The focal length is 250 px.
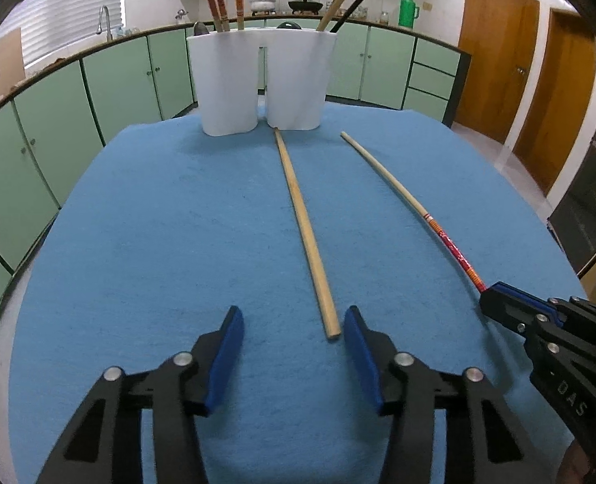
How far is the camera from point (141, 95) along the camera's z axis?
1137mm

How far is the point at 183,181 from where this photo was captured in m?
0.197

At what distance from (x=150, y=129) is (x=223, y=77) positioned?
16.9cm

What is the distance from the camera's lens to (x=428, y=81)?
4.823 ft

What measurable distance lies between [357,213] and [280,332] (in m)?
0.103

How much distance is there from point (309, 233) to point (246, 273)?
0.046 metres

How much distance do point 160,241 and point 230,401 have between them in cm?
11.4

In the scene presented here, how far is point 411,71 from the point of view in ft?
4.807

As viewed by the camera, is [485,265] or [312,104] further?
[312,104]

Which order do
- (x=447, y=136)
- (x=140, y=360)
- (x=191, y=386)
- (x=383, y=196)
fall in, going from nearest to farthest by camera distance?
1. (x=191, y=386)
2. (x=140, y=360)
3. (x=383, y=196)
4. (x=447, y=136)

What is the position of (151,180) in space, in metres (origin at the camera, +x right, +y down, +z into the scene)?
(-0.138, -0.059, 0.201)

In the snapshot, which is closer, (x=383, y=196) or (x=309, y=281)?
(x=309, y=281)

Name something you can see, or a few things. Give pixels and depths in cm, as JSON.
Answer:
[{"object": "white two-part holder", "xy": [296, 81], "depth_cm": 22.0}, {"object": "blue cloth", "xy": [151, 238], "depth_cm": 15.5}, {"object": "plain wooden chopstick", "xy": [303, 225], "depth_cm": 15.9}]

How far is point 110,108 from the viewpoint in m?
0.958

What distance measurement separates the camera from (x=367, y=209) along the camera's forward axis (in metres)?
0.181

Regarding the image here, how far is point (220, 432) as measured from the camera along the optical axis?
0.082 m

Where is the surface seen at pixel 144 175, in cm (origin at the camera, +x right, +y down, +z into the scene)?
(-15.1, -6.7, 20.7)

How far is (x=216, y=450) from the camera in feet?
0.250
